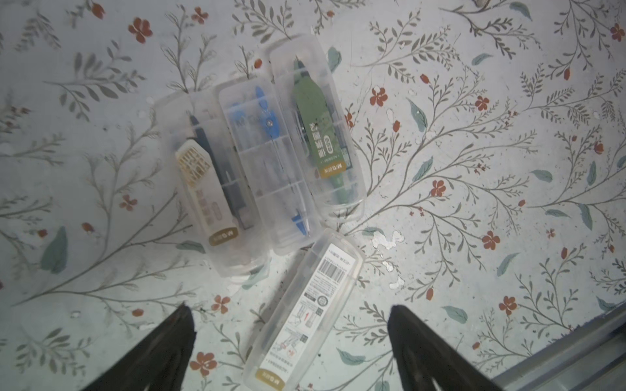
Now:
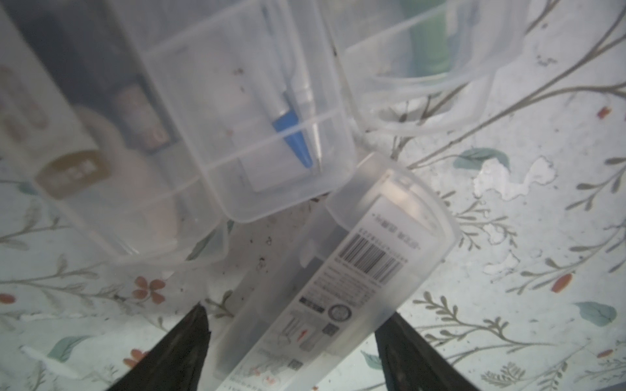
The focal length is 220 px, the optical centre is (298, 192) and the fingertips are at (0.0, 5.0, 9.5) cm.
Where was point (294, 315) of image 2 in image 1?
[302, 304]
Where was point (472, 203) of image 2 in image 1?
[374, 251]
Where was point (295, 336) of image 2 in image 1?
[303, 317]
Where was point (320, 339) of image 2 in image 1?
[315, 318]
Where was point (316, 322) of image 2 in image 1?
[312, 307]
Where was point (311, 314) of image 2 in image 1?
[310, 302]
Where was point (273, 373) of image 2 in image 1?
[292, 346]
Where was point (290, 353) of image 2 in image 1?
[301, 330]
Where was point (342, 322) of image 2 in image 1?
[324, 306]
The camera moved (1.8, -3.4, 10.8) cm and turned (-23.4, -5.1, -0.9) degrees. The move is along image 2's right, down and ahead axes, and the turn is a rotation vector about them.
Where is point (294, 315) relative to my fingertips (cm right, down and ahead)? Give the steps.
Same point in image 1: (302, 304)
Lens distortion: small
Without the rotation = (302, 304) rotated by (23.4, 5.1, 0.9) degrees = (320, 206)
Parallax in y = 206 − 315 = -109 px
Pixels from centre = 206 − 192 = 14 px
Depth = (focal length × move down − pixels from centre × move ahead) ÷ parallax = (220 × (-3.4) − 14 × 10.8) ÷ (-109) = (-748 − 151.2) ÷ (-109) = -899.2 ÷ (-109) = 8.2 cm
Right of the camera ≈ -0.1 cm
Down from the camera ≈ 4.3 cm
Offset = (right, down, depth) − fingertips = (-0.1, 4.3, 8.2) − (0.0, 5.0, 9.5) = (-0.1, -0.7, -1.3) cm
If I closed now, would that point be between the fingertips? maybe
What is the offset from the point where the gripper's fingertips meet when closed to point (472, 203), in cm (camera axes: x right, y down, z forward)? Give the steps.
Same point in image 1: (374, 251)
Lens distortion: small
Without the rotation = (374, 251) rotated by (23.4, 5.1, 0.9) degrees = (394, 161)
Parallax in x = 394 − 472 = -78 px
Pixels from centre = 394 − 298 = 96 px
Depth = (focal length × move right − pixels from centre × move ahead) ÷ parallax = (220 × 1.8 − 96 × 10.8) ÷ (-78) = (396 − 1036.8) ÷ (-78) = -640.8 ÷ (-78) = 8.2 cm
Right of the camera = (x − centre x) × depth ÷ focal length = (472 − 298) × 8.2 ÷ 220 = 6.5 cm
Down from the camera = (y − centre y) × depth ÷ focal length = (203 − 192) × 8.2 ÷ 220 = 0.4 cm
Offset = (right, down, depth) − fingertips = (6.5, 0.4, 8.2) − (0.0, 5.0, 9.5) = (6.5, -4.6, -1.3) cm
If I closed now, would that point be between the fingertips? no
